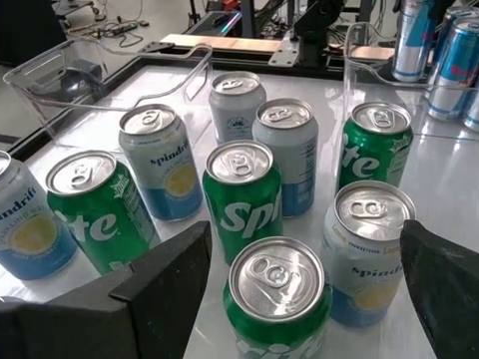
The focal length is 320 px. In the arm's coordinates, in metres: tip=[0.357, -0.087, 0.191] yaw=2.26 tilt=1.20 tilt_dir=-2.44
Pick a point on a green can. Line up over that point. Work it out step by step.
Green can: at (275, 293)
Spot straight below the gripper: below the image
Error right in the image ≈ -0.013 m
Error up in the image ≈ 0.025 m
Image right, in the arm's axes = (cos(yaw), sin(yaw)) = (cos(2.26), sin(2.26)) = (-0.636, 0.772)
Image up, in the arm's axes = (-sin(yaw), cos(yaw)) = (-0.772, -0.636)
Move = error right × image right + error up × image up = -0.013 × (-0.636, 0.772) + 0.025 × (-0.772, -0.636) = (-0.011, -0.026) m
Target = tip + move = (0.357, -0.087) + (-0.011, -0.026) = (0.346, -0.113) m
Length of the move = √((-0.011)² + (-0.026)²) = 0.028 m
Lined up before moving (within 0.02 m)? 0.028 ≥ 0.02, so no
